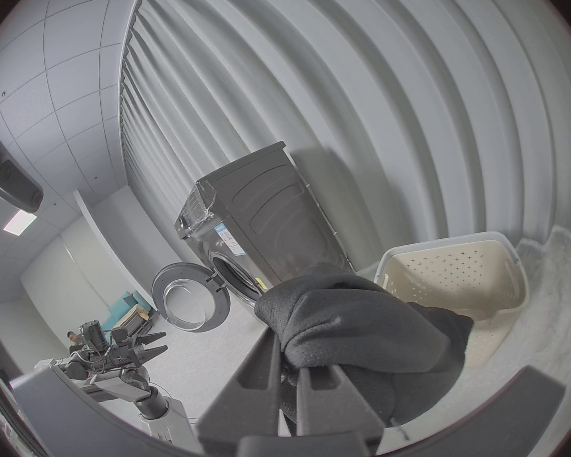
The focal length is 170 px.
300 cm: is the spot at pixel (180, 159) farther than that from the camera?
No
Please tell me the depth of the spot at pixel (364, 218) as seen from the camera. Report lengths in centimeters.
80.6
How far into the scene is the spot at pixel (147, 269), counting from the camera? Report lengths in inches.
132.3
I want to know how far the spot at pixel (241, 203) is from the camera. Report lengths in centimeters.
48.9
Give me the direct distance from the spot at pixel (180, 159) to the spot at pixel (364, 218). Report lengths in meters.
1.501
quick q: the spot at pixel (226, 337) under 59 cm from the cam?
No
